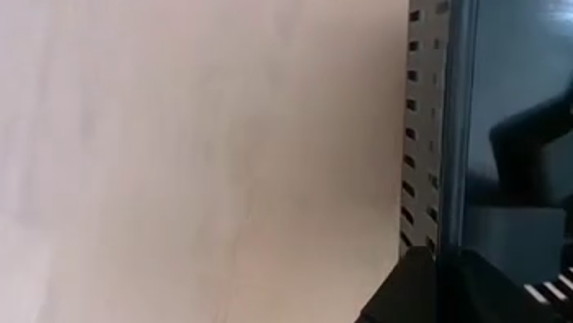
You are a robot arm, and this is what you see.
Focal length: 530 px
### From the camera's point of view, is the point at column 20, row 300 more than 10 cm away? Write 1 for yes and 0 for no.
1

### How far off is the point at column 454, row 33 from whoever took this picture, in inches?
Around 3.7 in.

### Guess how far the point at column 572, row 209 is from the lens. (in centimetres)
Around 16.2 cm.

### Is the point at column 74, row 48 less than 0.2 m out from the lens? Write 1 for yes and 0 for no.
1

